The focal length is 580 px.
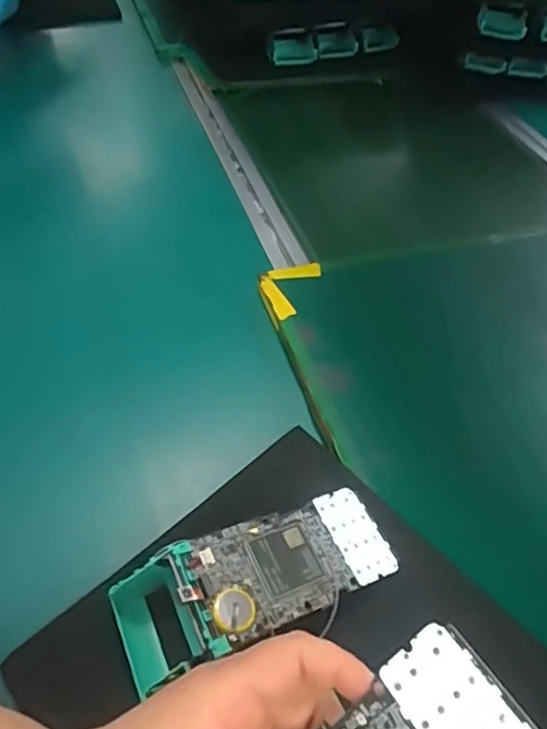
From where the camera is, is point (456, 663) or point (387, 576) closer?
point (456, 663)

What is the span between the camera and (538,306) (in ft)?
1.967

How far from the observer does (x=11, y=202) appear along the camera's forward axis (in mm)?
971

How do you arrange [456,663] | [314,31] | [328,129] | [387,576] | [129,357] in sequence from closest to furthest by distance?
[456,663], [387,576], [314,31], [328,129], [129,357]

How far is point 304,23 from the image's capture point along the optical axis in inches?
35.15

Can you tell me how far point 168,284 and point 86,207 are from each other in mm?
335

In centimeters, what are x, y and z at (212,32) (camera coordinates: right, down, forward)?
(-10.6, -57.2, 98.1)

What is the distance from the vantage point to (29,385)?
4.538 feet

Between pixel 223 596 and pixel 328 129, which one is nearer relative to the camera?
pixel 223 596

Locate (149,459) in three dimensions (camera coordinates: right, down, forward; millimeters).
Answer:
(-324, 245, 1565)

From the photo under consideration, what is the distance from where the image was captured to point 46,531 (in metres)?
1.520

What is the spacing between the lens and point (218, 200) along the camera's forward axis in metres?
1.257

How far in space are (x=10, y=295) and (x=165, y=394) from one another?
1.541 feet

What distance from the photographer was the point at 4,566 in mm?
1542

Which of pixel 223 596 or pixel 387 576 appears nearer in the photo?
pixel 223 596

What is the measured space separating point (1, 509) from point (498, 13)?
1502 mm

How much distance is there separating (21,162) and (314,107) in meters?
0.498

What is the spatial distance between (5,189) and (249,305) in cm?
67.1

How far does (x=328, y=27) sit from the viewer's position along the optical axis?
0.909 m

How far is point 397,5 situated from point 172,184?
54.8cm

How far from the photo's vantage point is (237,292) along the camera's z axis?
4.757 feet

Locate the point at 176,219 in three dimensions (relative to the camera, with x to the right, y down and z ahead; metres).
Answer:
(-0.211, -0.316, 1.265)

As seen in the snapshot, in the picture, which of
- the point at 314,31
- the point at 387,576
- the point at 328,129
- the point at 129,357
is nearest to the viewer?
the point at 387,576
